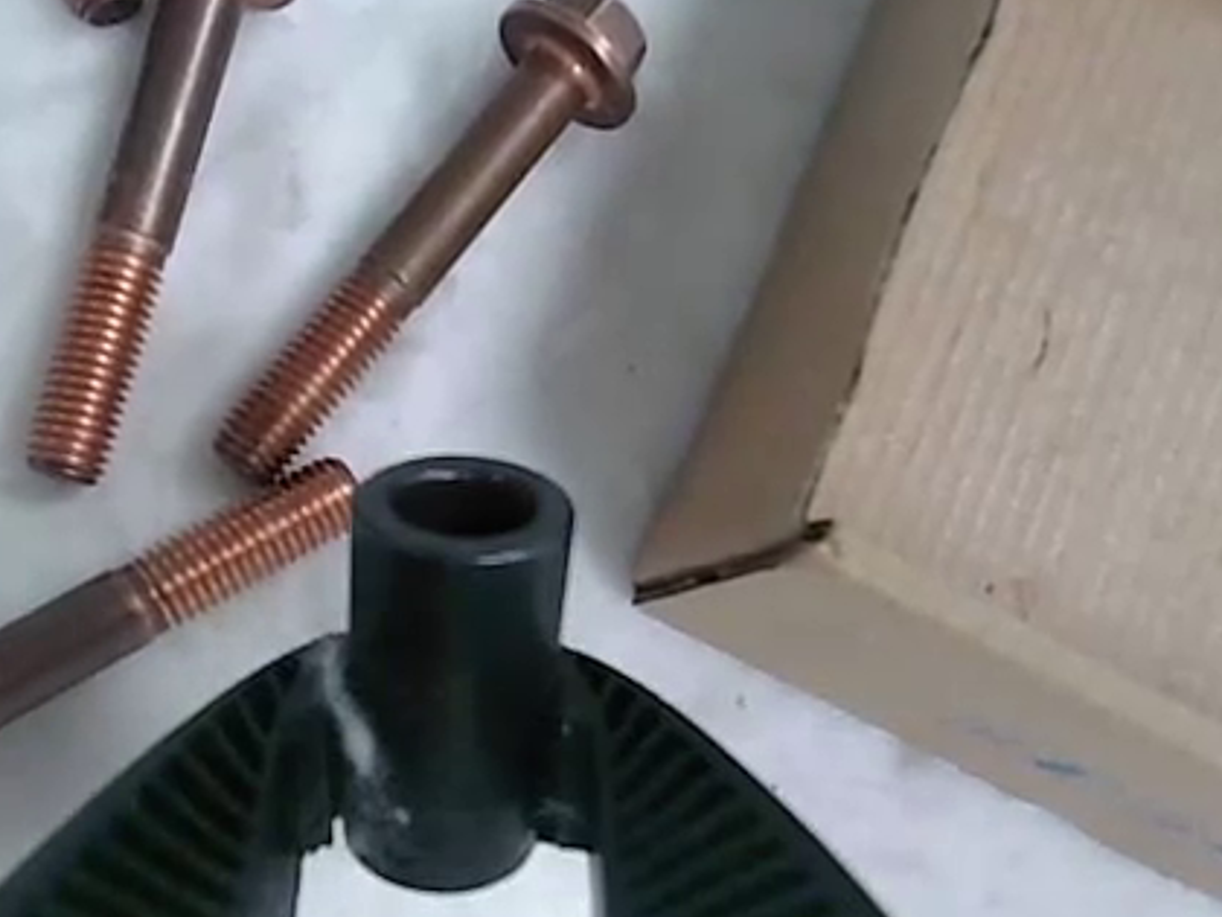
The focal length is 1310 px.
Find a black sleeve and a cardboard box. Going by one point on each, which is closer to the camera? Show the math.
Black sleeve: at (455, 668), depth ≈ 11.9 cm
Cardboard box: at (1133, 315), depth ≈ 21.6 cm
Depths: 11.9 < 21.6
Answer: black sleeve
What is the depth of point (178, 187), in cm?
17.6
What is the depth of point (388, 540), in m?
0.12
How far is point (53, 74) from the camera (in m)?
0.18
